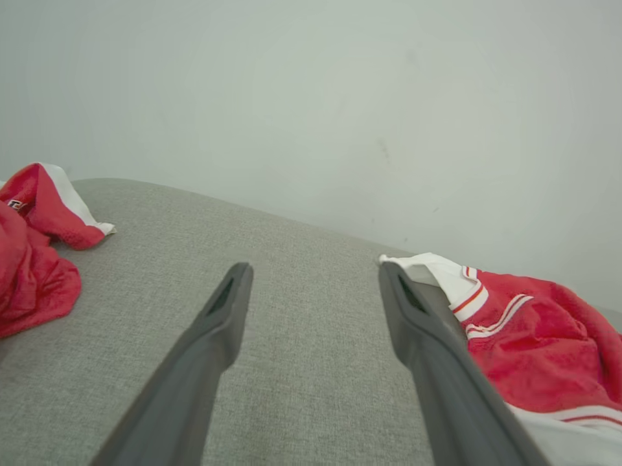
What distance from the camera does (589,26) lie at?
1.690 feet

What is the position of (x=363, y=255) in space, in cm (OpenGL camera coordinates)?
(6.0, -2.6, -37.2)

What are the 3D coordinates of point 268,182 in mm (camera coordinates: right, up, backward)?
(-87, 104, -654)

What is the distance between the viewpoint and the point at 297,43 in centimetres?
52.9

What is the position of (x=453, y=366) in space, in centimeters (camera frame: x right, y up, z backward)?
(2.9, -2.7, -6.7)

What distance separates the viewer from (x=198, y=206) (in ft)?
1.226

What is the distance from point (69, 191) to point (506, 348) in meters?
0.374

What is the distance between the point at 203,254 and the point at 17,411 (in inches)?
6.40

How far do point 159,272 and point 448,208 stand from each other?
60.1cm

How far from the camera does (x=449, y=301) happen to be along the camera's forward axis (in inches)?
12.64

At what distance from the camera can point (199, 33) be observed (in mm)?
522

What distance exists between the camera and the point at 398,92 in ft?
1.861

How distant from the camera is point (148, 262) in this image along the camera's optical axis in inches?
10.17

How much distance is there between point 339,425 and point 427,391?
0.451 feet

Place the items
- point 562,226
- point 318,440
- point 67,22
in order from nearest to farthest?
1. point 318,440
2. point 67,22
3. point 562,226

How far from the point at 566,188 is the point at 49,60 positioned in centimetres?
102.6

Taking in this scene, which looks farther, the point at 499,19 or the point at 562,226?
the point at 562,226

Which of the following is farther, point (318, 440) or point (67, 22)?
point (67, 22)

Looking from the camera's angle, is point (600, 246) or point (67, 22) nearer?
point (67, 22)

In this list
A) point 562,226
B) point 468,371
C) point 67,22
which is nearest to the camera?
point 468,371

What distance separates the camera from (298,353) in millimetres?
219

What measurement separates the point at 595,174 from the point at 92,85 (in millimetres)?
995

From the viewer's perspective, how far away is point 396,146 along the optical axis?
617 millimetres
